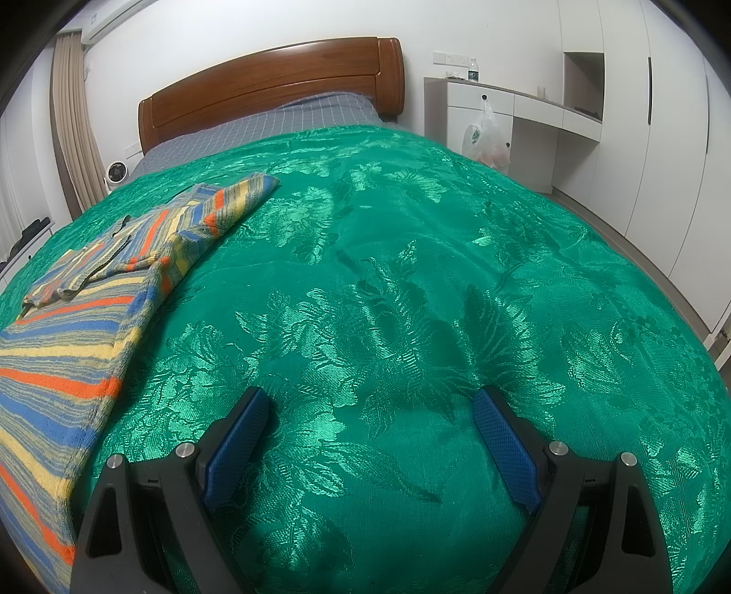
The spot at (458, 347) is how far from the camera? I need it in mm. Tell me briefly.
Answer:
Approximately 112 millimeters.
What is the distance between the camera and the spot at (526, 288)? I need it in mm. Answer in a sentence.
Answer:
It's 132 millimeters away.
How far away from the viewer does the spot at (341, 233) sit? I need it in mm. Answer in a sentence.
Answer:
That's 195 millimeters.
Which one's nearer, the spot at (303, 453) or the spot at (385, 167)? Tell me briefly.
Answer:
The spot at (303, 453), I think.
Looking at this photo, what's the depth of the spot at (443, 97)? I need it in mm. Tell me briefly.
Answer:
Looks like 1206 millimeters.
